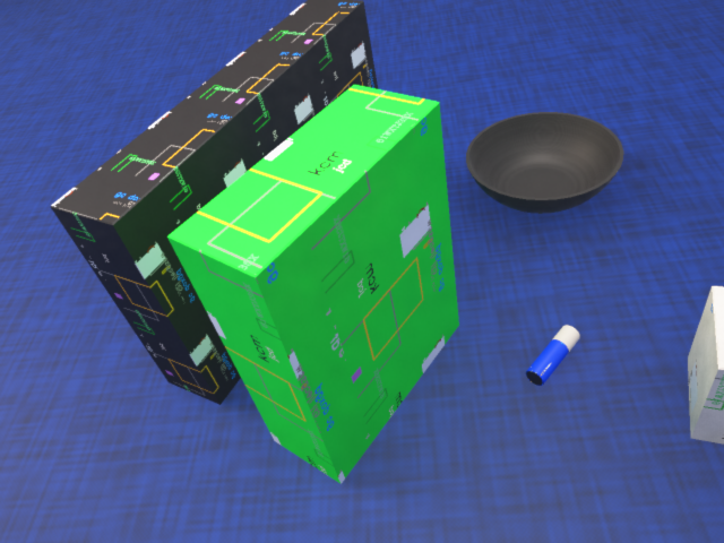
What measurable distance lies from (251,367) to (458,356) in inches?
6.81

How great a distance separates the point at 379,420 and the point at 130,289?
186 millimetres

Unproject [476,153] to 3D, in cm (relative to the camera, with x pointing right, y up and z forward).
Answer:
(11.0, 11.3, 58.1)

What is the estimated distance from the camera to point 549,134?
597 mm

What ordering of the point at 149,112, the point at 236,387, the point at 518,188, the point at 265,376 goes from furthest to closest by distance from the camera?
1. the point at 149,112
2. the point at 518,188
3. the point at 236,387
4. the point at 265,376

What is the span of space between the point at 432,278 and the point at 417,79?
1.431 feet

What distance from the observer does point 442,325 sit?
45.1 centimetres

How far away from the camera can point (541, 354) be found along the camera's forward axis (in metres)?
0.432

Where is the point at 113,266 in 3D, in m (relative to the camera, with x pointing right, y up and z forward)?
(-0.154, 0.003, 0.377)

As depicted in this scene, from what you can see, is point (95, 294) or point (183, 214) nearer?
point (183, 214)

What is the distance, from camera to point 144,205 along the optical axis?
35.3cm

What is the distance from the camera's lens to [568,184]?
570 mm

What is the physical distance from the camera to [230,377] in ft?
1.526

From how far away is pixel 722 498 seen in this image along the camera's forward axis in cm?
35.5

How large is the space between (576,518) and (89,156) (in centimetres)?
69.1

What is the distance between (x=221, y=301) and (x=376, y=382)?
129 mm

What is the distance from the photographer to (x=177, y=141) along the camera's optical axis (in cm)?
38.9

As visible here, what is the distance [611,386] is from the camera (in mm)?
419

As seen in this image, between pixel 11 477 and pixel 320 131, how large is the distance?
347mm

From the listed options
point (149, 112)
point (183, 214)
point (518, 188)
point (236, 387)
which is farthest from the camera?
point (149, 112)

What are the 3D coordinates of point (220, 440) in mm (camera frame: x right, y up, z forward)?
(-103, -123, 441)

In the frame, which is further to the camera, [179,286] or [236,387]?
[236,387]
